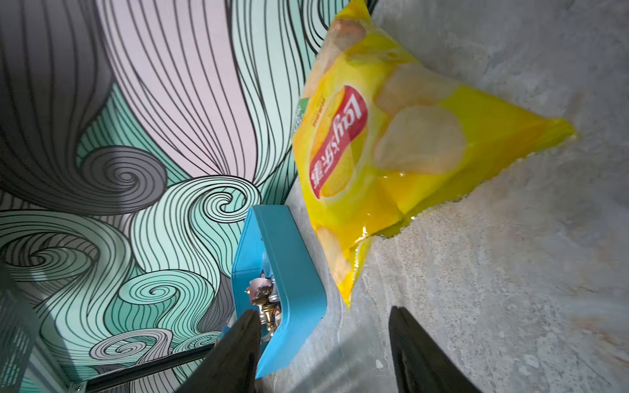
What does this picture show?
A tilted view from a gripper shows a yellow Lay's chip bag on a grey surface near a light blue container holding small items, with a swirl-patterned backdrop behind them.
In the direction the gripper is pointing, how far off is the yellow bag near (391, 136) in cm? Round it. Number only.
6
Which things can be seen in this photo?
A yellow Lay's bag, a blue container with small items inside, dark gripper fingers, a grey surface and a swirl-patterned backdrop.
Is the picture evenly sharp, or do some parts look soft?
Some parts look soft, and the picture is a little blurry overall.
